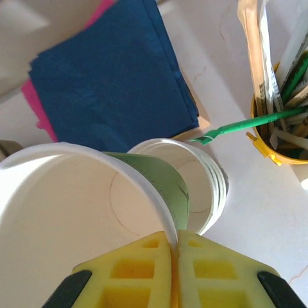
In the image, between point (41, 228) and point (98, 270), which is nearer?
point (98, 270)

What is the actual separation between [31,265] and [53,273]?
0.012 meters

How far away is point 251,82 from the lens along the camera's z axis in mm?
324

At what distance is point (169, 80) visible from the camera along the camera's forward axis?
12.03 inches

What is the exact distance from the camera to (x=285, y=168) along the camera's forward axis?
300 mm

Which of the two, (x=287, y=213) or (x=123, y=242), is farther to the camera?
(x=287, y=213)

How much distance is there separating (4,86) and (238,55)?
46.2 cm

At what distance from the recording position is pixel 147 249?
0.076 meters

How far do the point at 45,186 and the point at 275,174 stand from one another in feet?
0.894

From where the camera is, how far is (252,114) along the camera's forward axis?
0.214m

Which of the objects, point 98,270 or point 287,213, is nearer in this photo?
point 98,270

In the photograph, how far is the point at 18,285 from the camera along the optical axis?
116mm

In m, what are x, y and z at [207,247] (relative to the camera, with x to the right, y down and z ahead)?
(0.017, 0.029, 0.076)

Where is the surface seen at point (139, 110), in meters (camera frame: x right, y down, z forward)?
(-0.018, -0.054, 0.319)

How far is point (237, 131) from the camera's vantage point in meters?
0.328

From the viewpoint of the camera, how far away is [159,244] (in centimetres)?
8.0

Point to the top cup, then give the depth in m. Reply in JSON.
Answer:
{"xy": [63, 214], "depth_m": 0.133}

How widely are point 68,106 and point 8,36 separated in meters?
0.163
